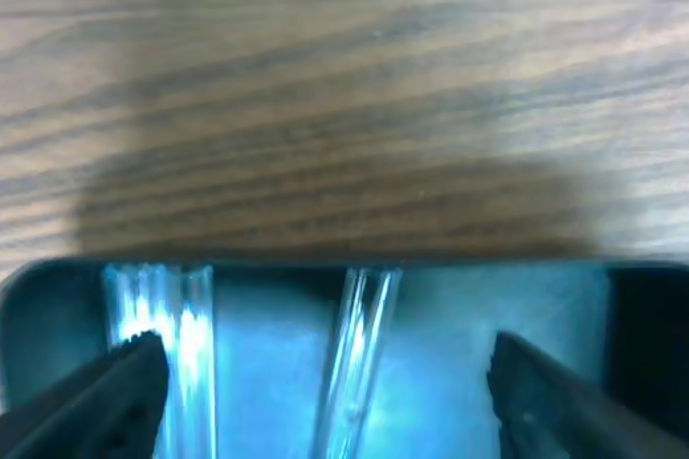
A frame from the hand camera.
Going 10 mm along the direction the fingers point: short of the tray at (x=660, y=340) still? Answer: yes
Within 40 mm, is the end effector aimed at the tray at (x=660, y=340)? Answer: no
